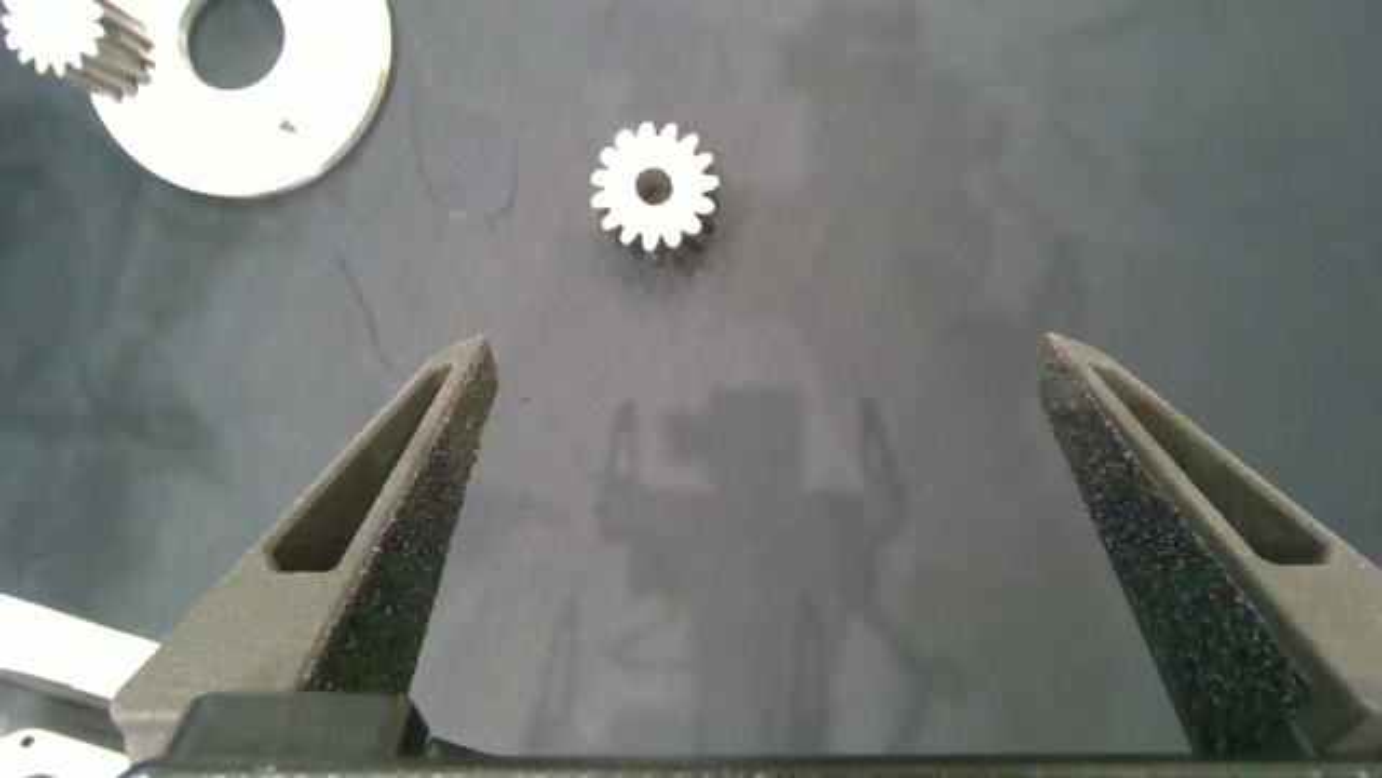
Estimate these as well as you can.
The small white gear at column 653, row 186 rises 3.2cm from the table.
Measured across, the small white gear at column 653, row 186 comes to 4.7cm.
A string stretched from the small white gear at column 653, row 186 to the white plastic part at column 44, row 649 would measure 36.2cm.
